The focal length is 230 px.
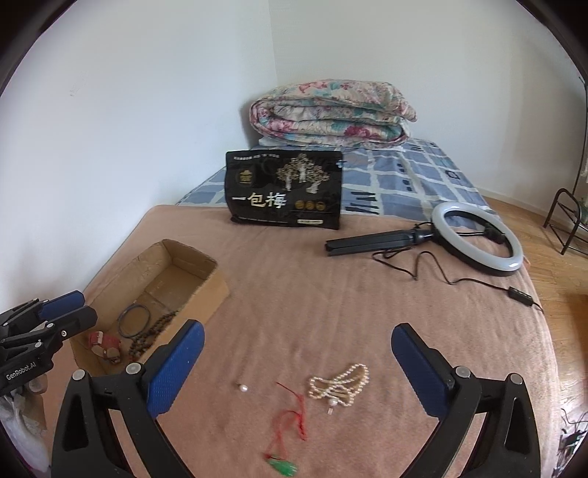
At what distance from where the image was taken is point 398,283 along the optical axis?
0.328 meters

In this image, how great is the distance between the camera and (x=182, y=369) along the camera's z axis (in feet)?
0.260

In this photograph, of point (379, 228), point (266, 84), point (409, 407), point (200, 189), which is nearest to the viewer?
point (409, 407)

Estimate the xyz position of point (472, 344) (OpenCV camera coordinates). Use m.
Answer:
(0.248, 0.125, 0.227)

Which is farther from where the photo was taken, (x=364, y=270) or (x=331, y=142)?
(x=331, y=142)

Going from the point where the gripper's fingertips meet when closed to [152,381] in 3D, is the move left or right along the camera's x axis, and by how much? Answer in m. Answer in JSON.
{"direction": "left", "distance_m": 0.051}

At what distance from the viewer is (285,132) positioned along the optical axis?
923 mm

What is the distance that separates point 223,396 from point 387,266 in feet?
1.029

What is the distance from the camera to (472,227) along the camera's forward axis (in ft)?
1.412

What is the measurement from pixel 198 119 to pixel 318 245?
669mm

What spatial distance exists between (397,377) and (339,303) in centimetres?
13.2

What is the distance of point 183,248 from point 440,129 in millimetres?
1534

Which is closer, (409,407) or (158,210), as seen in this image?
(409,407)

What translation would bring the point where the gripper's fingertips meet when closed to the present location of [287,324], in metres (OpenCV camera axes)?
(-0.012, 0.056, 0.165)

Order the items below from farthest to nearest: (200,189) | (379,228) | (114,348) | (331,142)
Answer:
(331,142) → (200,189) → (379,228) → (114,348)

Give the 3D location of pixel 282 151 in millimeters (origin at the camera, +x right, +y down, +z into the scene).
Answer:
(-24, -192, 387)

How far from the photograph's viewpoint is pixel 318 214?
422 millimetres

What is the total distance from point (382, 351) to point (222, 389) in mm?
201

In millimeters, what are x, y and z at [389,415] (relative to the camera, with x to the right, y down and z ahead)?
(102, 176, 187)

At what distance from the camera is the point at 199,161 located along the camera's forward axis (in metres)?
0.729

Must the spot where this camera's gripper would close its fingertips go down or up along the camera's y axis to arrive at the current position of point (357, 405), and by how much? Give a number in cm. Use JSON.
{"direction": "down", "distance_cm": 12.8}

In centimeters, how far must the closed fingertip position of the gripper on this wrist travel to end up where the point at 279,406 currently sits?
15.5

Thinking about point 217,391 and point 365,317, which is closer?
point 217,391

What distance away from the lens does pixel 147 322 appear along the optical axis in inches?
11.57

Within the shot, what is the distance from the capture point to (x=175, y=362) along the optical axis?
0.248 ft

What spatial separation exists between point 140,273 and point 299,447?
1.210 ft

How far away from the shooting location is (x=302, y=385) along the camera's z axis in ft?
0.751
